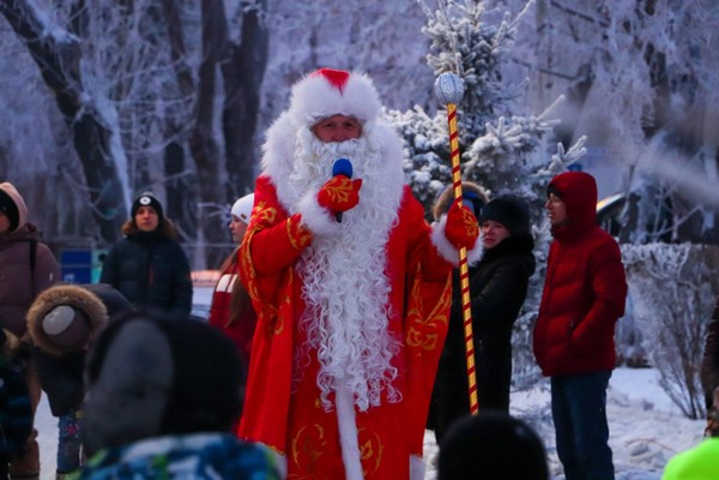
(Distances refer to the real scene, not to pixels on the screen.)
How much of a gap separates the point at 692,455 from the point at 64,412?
623 centimetres

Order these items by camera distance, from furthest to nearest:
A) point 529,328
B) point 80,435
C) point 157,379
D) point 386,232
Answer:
point 529,328 → point 80,435 → point 386,232 → point 157,379

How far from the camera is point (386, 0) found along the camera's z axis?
2750 cm

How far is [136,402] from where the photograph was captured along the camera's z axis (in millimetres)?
3569

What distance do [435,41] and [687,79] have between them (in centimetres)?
1539

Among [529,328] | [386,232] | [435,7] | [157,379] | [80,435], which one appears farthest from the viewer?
[435,7]

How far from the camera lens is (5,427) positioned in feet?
31.9

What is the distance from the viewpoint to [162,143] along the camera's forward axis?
27.0 meters

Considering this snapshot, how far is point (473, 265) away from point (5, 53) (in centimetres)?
1813

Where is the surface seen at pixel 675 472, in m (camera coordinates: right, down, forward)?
(0.60, 0.44, 3.57)

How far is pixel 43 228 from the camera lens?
86.9 feet

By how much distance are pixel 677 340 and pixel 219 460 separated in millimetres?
13776

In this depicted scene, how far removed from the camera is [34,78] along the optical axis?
26905 mm

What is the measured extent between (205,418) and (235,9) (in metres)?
23.9

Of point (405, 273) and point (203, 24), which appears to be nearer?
point (405, 273)

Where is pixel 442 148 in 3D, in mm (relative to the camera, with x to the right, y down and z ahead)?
(573, -630, 12855)

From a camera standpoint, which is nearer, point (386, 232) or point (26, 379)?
point (386, 232)

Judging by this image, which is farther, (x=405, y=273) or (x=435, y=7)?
(x=435, y=7)

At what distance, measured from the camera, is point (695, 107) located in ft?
90.2

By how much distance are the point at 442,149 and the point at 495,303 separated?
3412 millimetres

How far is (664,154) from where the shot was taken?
27378 mm

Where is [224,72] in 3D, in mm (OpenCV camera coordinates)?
(-1946, -2413, 26980)

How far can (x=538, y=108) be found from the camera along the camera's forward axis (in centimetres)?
2705
